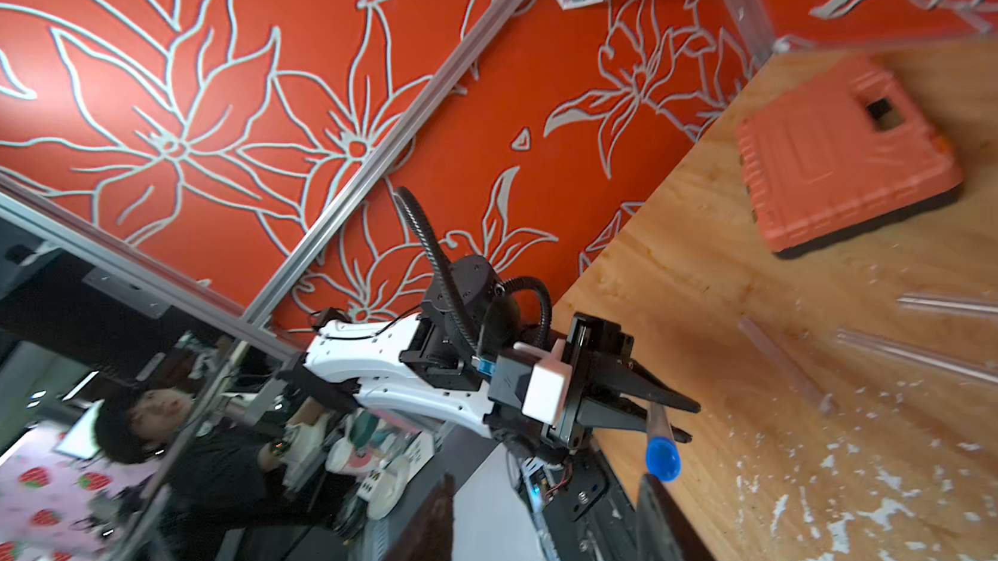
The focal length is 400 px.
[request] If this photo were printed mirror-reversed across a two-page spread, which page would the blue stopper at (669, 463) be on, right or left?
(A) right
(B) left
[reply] B
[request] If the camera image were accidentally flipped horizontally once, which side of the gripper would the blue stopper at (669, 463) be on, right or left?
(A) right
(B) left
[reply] B
